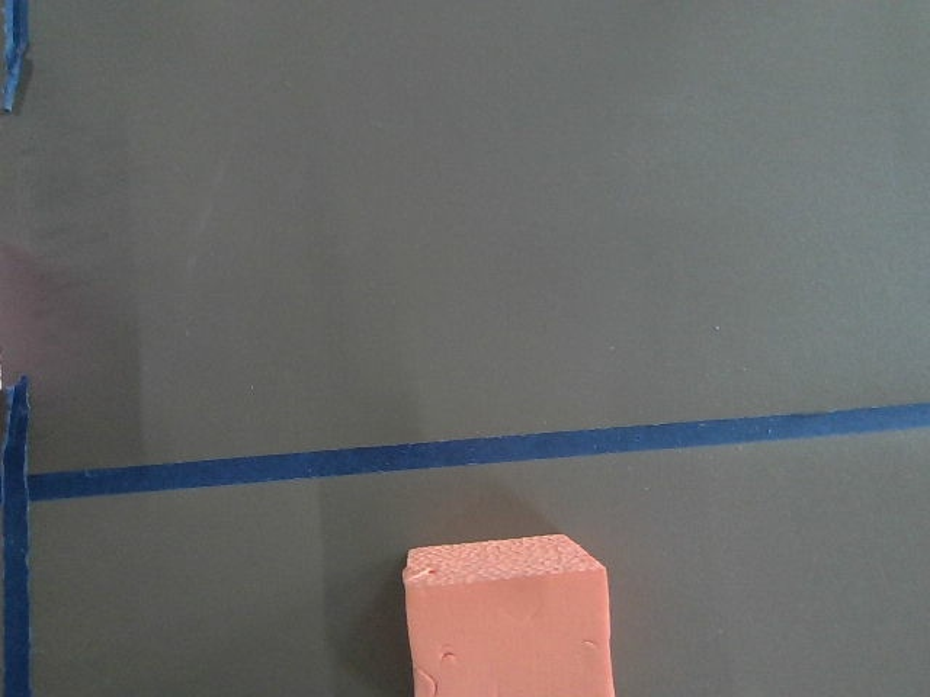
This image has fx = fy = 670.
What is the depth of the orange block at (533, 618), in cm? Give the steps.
True size ≈ 5.7 cm
Opposite edges: (408, 625), (607, 614)
Apparent size = sqrt((607 - 408)^2 + (625 - 614)^2) = 199 px
Distance from the camera = focal length * true size / apparent size = 670 * 5.7 / 199 = 19.2 cm
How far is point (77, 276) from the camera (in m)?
0.25
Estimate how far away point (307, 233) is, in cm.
26.1
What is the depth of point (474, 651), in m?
0.19
